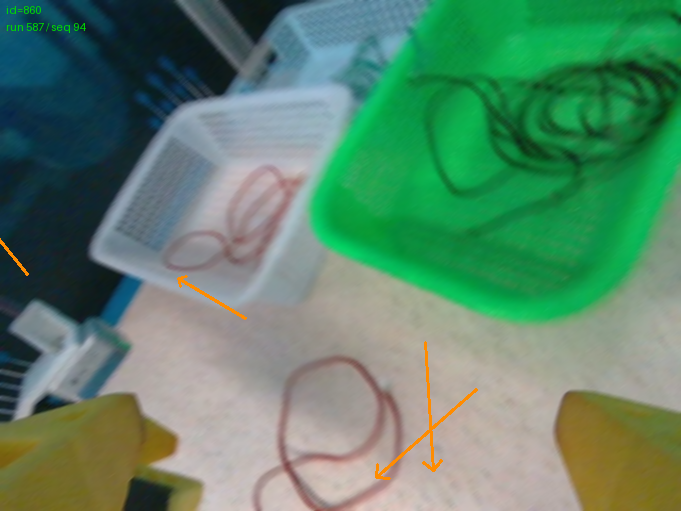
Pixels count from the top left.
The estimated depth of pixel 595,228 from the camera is 34.0 centimetres.
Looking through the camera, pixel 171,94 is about 71.2 centimetres away.
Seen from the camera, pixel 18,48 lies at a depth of 54.8 centimetres.
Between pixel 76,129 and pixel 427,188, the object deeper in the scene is pixel 76,129.
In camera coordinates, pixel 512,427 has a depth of 31.0 centimetres.
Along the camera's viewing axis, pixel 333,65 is 65.9 centimetres out.
